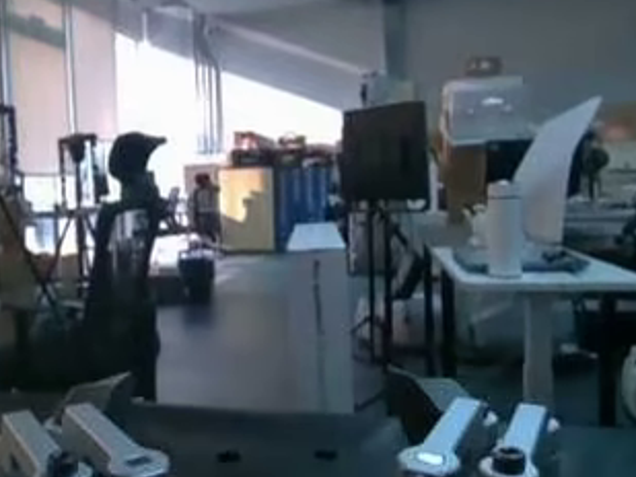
Operator: Camera-to-point (95, 83) range in feet? Roughly is fine. Leave out the unit.
Robot: 25
Operator: Please tell me the depth of point (287, 13) as seen from the camera. Use feet. Roughly is fine. Leave out the unit.
Robot: 26
Operator: Tell me the distance from the viewpoint to point (548, 235). Use feet. Roughly is fine. Leave out the unit.
Robot: 8
Operator: Which is the closer of the two, point (326, 114) or point (550, 223)?
Robot: point (550, 223)
Operator: Is it point (564, 153) or point (318, 177) that's closer to the camera?
Robot: point (564, 153)
Operator: Find the real distance, not the image one, between point (548, 235) and point (287, 13). Use feet. Roughly is fine. Leave out the unit.
Robot: 21
